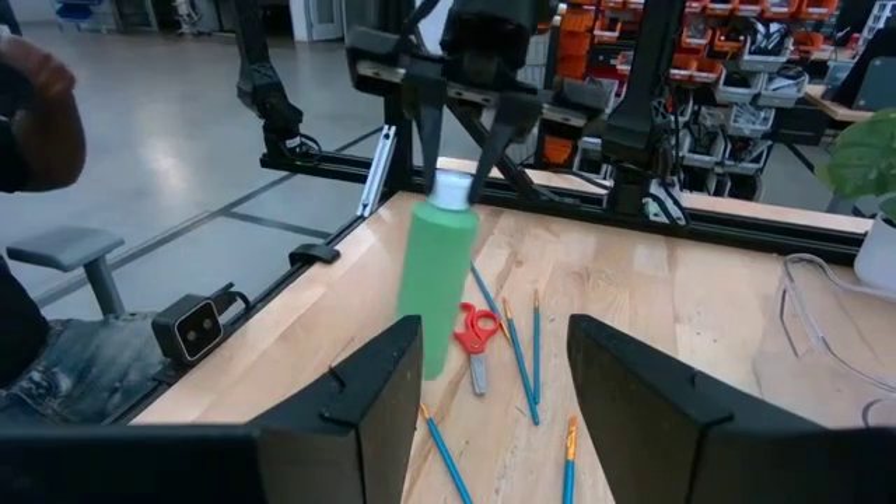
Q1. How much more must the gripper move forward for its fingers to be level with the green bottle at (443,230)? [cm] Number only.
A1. 19.8

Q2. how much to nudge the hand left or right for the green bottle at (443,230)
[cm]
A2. left by 1.6

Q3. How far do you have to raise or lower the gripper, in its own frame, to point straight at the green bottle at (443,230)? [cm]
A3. down by 3.7

